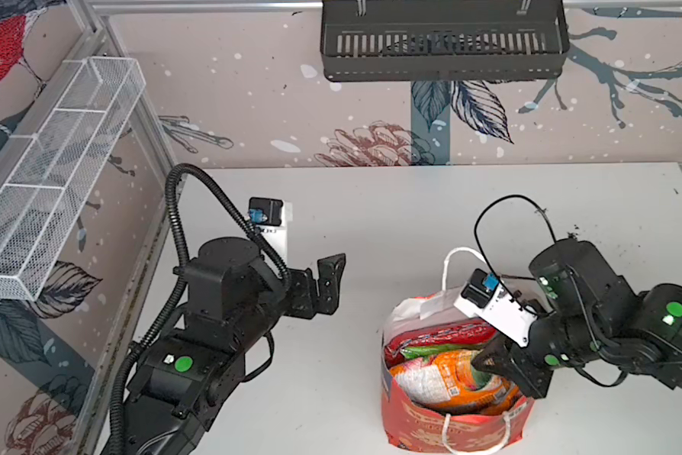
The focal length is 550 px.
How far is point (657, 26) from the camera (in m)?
1.03
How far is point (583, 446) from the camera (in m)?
0.86
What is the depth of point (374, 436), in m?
0.87
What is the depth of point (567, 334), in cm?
57.8
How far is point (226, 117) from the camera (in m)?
1.18
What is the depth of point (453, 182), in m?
1.22
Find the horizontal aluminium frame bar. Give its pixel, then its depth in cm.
(450, 6), 93.2 cm
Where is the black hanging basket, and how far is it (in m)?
(420, 40), 1.077 m
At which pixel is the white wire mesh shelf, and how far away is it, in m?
(43, 200), 0.773 m
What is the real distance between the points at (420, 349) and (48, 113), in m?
0.65
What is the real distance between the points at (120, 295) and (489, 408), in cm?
76.8
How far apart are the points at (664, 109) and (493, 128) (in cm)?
35.6
